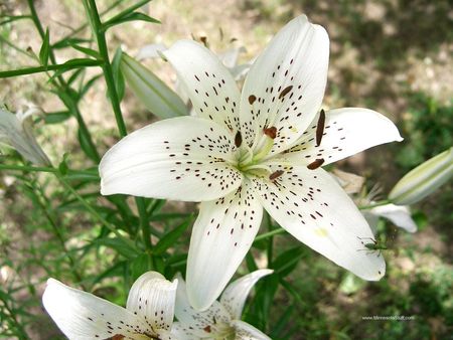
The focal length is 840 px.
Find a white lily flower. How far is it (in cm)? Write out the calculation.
Pixel: (254, 158)
Opposite edges: (103, 182), (399, 134)
Size in the image = √((399 - 103)² + (182 - 134)²) = 300 px
Actual size ≈ 14.5 cm
Depth = focal length · actual size / size in the image = 840 · 14.5 / 300 = 40.6 cm
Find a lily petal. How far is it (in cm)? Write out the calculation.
Pixel: (172, 162)
Opposite edges: (100, 168), (231, 156)
Size in the image = √((231 - 100)² + (168 - 156)²) = 132 px
Actual size ≈ 6.1 cm
Depth = focal length · actual size / size in the image = 840 · 6.1 / 132 = 38.8 cm
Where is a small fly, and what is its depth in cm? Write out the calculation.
Pixel: (372, 245)
Opposite edges: (357, 237), (386, 249)
Size in the image = √((386 - 357)² + (249 - 237)²) = 31 px
Actual size ≈ 1.4 cm
Depth = focal length · actual size / size in the image = 840 · 1.4 / 31 = 37.9 cm
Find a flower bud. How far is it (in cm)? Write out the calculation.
Pixel: (151, 90)
Opposite edges: (121, 60), (185, 115)
Size in the image = √((185 - 121)² + (115 - 60)²) = 84 px
Actual size ≈ 4.2 cm
Depth = focal length · actual size / size in the image = 840 · 4.2 / 84 = 42.0 cm
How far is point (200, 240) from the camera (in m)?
0.388
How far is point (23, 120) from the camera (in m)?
0.434
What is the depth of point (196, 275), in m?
0.379
